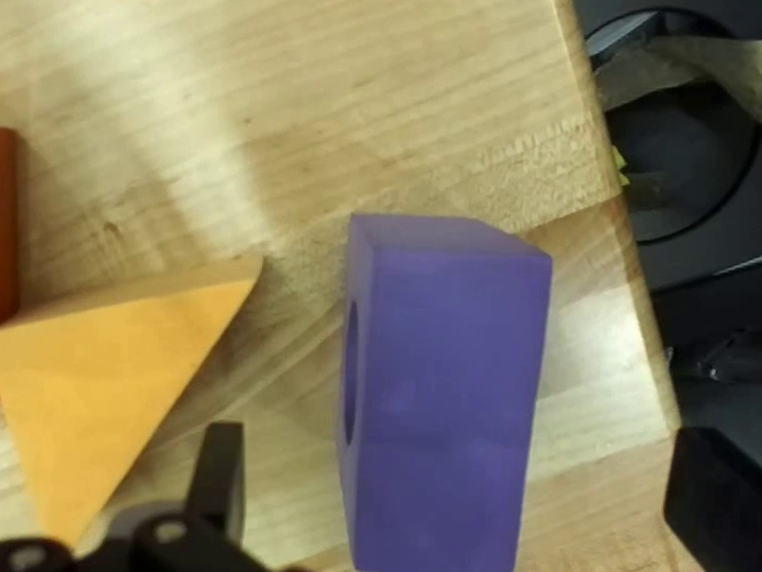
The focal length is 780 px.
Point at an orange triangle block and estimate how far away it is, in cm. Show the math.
Position in the image: (100, 353)
Edge pixels: (28, 309), (170, 407)
Apparent span = √((170 − 28)² + (407 − 309)²) = 173 px
Physical span ≈ 4.7 cm
Distance = focal length × physical span ÷ apparent span = 780 × 4.7 ÷ 173 = 21.2 cm
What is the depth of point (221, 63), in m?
0.224
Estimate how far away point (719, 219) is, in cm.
70.9
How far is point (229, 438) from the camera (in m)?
0.150
